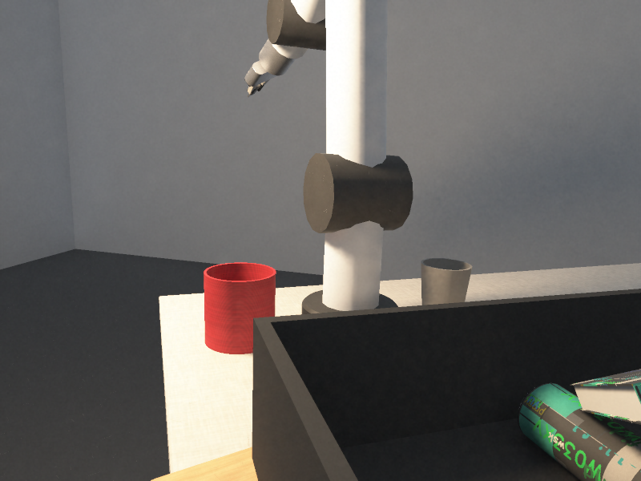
In this image, the depth of the mug seen at (236, 305) is roughly 0.56 meters.
The estimated depth of pixel (465, 412) from the camera is 0.43 meters.
Looking at pixel (497, 460) and pixel (368, 14), what sits nearer the lens is pixel (497, 460).
Between pixel (63, 447) and pixel (259, 341), the lens is nearest to pixel (259, 341).
Pixel (527, 408) lies at roughly 0.40 meters from the camera.
The z-distance from the camera to pixel (540, 303) is 0.43 meters.
